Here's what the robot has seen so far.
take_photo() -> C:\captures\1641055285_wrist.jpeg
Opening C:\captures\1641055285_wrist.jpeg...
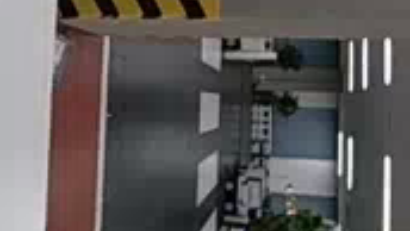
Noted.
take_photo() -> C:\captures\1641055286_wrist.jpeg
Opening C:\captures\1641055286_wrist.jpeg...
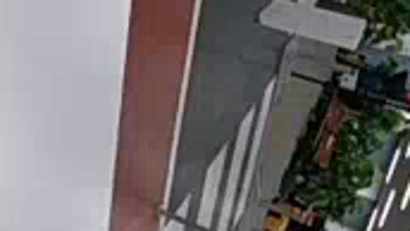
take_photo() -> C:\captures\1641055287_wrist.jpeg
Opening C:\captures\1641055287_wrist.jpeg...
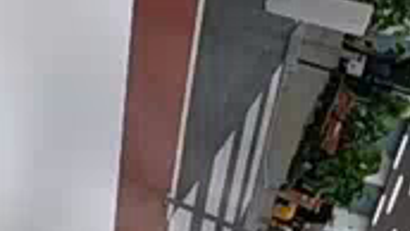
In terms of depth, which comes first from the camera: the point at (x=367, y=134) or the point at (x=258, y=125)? The point at (x=258, y=125)
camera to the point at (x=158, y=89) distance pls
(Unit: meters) ~2.95m
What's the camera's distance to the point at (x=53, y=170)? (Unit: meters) ~0.44m
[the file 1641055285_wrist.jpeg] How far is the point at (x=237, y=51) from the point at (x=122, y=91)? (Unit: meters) ~5.82m
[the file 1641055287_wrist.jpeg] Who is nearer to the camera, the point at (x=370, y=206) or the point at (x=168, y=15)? The point at (x=168, y=15)
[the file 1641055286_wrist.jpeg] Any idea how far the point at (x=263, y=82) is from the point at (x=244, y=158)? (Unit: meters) ~0.96m
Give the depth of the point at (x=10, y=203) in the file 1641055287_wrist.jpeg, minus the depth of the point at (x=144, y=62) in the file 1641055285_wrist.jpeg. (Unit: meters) -3.62m
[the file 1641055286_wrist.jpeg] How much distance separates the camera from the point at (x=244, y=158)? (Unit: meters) ~6.34m
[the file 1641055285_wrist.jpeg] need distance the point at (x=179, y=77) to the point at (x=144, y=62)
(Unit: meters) ~1.44m
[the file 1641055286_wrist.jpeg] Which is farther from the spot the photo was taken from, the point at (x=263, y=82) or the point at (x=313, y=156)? The point at (x=313, y=156)
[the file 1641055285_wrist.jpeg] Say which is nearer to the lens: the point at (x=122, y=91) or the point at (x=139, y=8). The point at (x=139, y=8)
